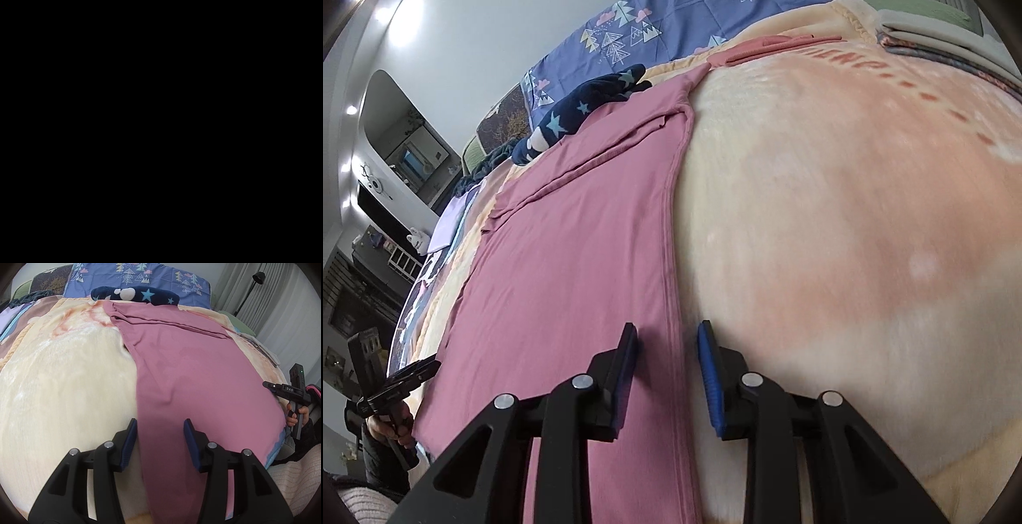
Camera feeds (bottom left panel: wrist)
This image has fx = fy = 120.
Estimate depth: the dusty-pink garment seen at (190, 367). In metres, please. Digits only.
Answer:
0.192
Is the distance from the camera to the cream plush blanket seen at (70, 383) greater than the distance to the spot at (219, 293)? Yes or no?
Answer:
no
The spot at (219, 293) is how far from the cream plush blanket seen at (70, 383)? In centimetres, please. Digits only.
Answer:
192.8
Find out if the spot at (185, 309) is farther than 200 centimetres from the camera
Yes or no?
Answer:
no
